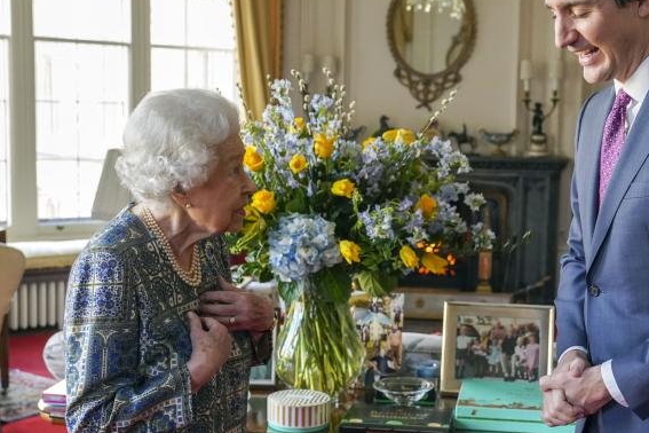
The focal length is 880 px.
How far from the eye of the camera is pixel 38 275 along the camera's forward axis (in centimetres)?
643

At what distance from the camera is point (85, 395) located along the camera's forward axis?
5.03 ft

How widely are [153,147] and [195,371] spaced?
15.9 inches

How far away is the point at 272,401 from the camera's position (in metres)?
2.29

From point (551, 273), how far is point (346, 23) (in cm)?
267

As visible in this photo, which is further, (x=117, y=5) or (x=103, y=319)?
(x=117, y=5)

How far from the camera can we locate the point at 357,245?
221 centimetres

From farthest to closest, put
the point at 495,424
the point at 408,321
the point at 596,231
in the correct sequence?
the point at 408,321 → the point at 495,424 → the point at 596,231

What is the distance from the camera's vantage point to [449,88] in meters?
7.35

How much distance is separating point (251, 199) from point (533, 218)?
16.6 feet

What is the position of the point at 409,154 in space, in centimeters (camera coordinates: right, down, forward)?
(22, -16, 227)

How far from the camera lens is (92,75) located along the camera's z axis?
722cm

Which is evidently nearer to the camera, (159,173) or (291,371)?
(159,173)

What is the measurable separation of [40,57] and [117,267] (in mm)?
5895

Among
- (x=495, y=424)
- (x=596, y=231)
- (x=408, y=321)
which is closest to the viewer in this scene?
(x=596, y=231)

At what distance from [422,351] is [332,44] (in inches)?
191

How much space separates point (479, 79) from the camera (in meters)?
7.27

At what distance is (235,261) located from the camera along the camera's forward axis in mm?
4857

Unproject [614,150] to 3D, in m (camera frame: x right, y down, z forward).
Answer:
(0.52, -0.12, 1.55)

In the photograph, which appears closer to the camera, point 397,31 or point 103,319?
point 103,319

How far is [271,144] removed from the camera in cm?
226

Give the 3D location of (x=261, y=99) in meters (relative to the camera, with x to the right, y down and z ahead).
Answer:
(-0.50, -0.95, 7.25)

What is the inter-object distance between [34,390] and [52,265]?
55.1 inches
